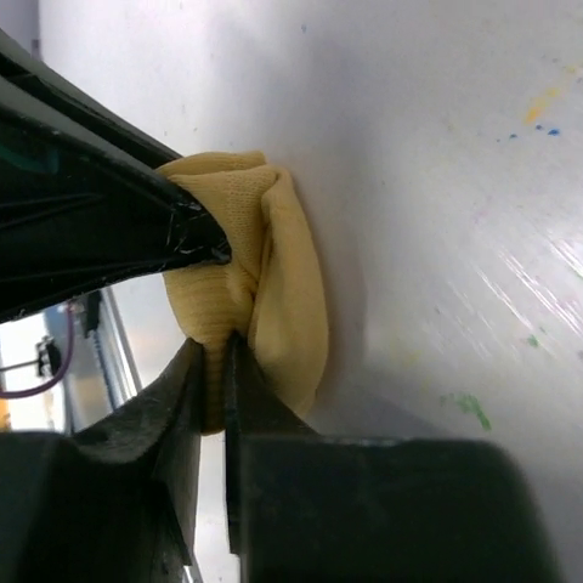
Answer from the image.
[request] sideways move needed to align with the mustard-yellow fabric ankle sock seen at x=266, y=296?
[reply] 1.4 cm right, more or less.
